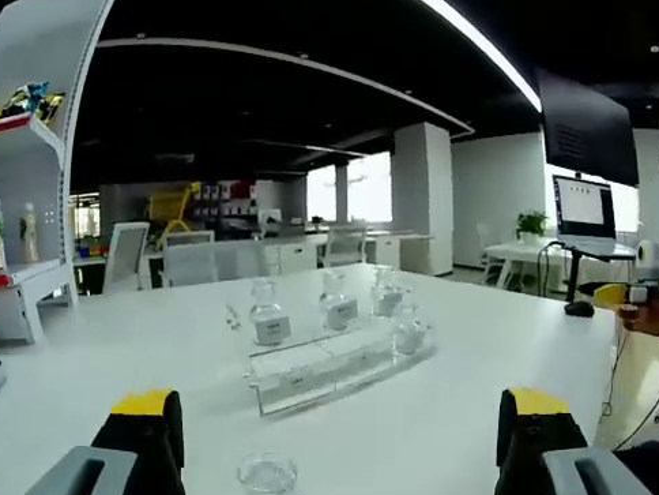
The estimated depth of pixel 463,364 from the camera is 43 centimetres.
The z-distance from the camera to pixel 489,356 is 44 centimetres.
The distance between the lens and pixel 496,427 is 26 centimetres.
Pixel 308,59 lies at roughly 262 centimetres from the camera.
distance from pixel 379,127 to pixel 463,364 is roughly 518 centimetres
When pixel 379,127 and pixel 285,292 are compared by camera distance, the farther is pixel 379,127.
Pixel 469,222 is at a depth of 516 centimetres.
